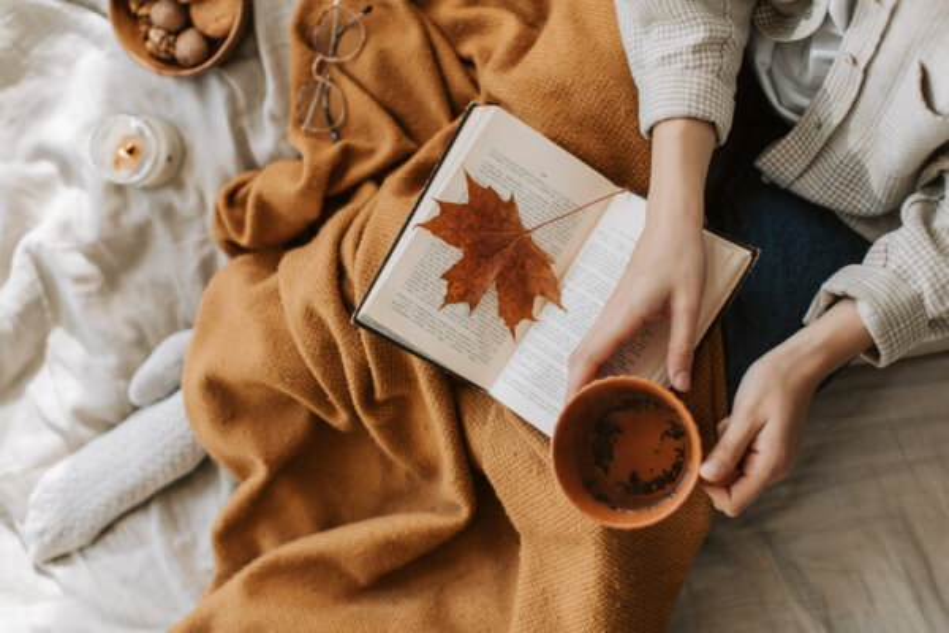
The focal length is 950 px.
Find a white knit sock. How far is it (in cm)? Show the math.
Location: (109, 478)
Endpoints: (26, 543), (187, 420)
Span in the image = √((187 − 26)² + (543 − 420)²) = 203 px
Physical span ≈ 17.2 cm
Depth = focal length × physical span ÷ span in the image = 950 × 17.2 ÷ 203 = 80.5 cm
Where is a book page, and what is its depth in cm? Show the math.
Location: (432, 258)
Endpoints: (416, 350), (549, 141)
Span in the image = √((549 − 416)² + (350 − 141)²) = 248 px
Physical span ≈ 17.3 cm
Depth = focal length × physical span ÷ span in the image = 950 × 17.3 ÷ 248 = 66.3 cm
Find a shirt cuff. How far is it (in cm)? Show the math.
Location: (877, 309)
Endpoints: (831, 277), (924, 339)
Span in the image = √((924 − 831)² + (339 − 277)²) = 112 px
Physical span ≈ 7.1 cm
Depth = focal length × physical span ÷ span in the image = 950 × 7.1 ÷ 112 = 60.2 cm
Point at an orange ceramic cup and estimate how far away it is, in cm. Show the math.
Location: (627, 451)
Endpoints: (587, 385), (663, 518)
Span in the image = √((663 − 587)² + (518 − 385)²) = 153 px
Physical span ≈ 9.2 cm
Depth = focal length × physical span ÷ span in the image = 950 × 9.2 ÷ 153 = 57.1 cm
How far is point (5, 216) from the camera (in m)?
0.876
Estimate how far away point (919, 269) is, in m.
0.603
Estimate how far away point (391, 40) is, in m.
0.792
